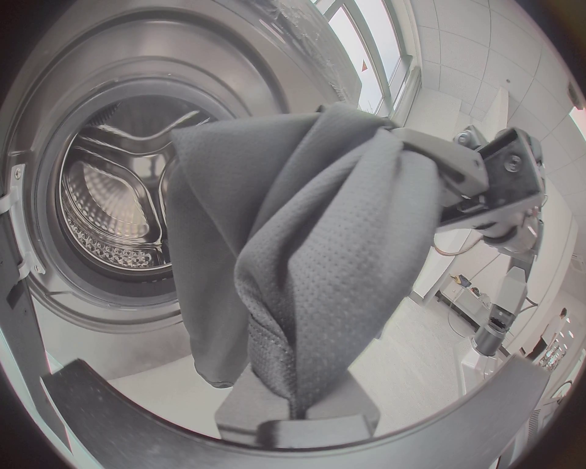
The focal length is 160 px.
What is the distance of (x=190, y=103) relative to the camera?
0.117m

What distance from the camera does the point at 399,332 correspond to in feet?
2.845

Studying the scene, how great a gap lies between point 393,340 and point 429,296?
1048 millimetres

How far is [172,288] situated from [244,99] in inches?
12.58

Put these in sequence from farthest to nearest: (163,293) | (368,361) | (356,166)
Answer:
(368,361) > (163,293) > (356,166)

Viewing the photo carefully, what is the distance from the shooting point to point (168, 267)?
0.272 m

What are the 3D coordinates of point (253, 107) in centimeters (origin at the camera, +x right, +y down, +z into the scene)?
(-5.0, -16.2, 16.7)

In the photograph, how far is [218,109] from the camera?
0.453 ft

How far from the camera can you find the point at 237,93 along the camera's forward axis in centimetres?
14.2

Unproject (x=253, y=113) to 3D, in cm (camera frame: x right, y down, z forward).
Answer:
(-5.0, -15.8, 17.3)

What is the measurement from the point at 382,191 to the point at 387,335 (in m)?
1.153

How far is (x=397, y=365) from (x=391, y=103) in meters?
2.665

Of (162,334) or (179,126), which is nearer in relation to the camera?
(162,334)

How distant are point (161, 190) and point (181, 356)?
0.478 meters

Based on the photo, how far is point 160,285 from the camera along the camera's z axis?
231 millimetres

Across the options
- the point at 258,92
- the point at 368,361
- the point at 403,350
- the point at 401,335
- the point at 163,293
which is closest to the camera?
the point at 258,92

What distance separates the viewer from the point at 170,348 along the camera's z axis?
0.276 metres

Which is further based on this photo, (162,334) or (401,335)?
(401,335)

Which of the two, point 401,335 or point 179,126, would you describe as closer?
point 179,126

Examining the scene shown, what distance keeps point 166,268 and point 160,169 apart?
0.844 ft

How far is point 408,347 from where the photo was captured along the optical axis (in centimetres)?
74.9

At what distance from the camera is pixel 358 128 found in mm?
65

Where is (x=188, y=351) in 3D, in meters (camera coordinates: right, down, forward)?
(-0.299, 0.336, 0.338)
